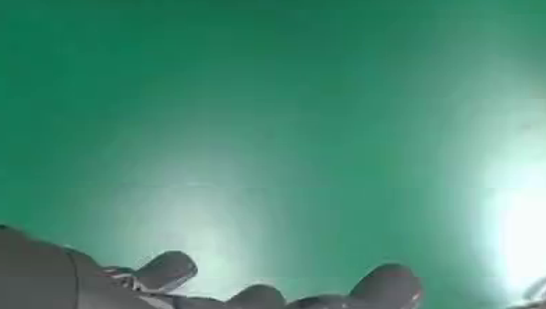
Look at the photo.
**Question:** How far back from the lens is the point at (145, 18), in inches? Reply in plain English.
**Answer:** The point at (145, 18) appears at a camera distance of 11.7 in.

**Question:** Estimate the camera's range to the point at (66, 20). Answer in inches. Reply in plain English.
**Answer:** From where the picture was taken, the point at (66, 20) is about 11.4 in away.

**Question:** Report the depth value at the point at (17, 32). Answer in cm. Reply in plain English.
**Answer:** The estimated depth of the point at (17, 32) from the camera is 29.1 cm.

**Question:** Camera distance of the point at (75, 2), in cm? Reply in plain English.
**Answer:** The depth of the point at (75, 2) is 28.3 cm.

